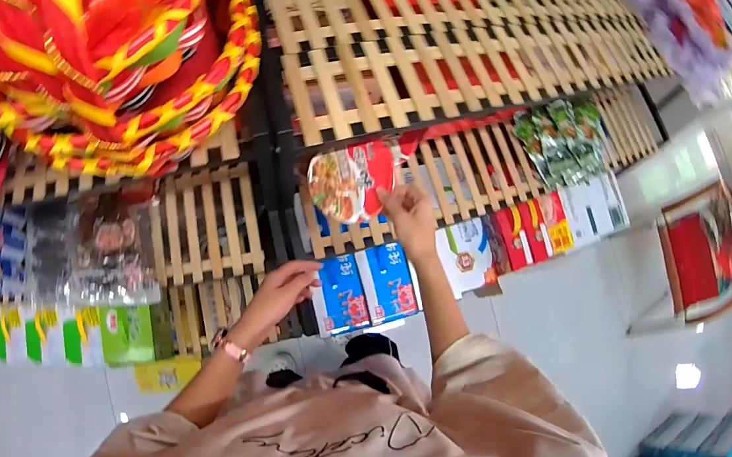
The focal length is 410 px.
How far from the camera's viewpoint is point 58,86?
0.625ft

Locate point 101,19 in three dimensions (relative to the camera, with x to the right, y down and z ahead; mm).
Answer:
(-280, -226, 325)

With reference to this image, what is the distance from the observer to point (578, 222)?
1.13 meters

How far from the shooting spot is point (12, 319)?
2.534 feet

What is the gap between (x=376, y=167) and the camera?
591 millimetres

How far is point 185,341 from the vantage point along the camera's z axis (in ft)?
3.29

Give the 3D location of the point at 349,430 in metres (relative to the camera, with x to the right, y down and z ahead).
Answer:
(-0.006, 0.177, 0.322)

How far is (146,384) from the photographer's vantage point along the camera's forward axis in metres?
1.06

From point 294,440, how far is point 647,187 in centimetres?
321.6

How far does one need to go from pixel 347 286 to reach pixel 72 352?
72.4 centimetres

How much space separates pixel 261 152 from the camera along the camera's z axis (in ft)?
1.72

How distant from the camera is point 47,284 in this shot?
654 millimetres

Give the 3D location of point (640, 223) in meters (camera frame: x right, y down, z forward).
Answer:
(1.498, 0.041, 1.810)

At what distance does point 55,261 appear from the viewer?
0.67 metres
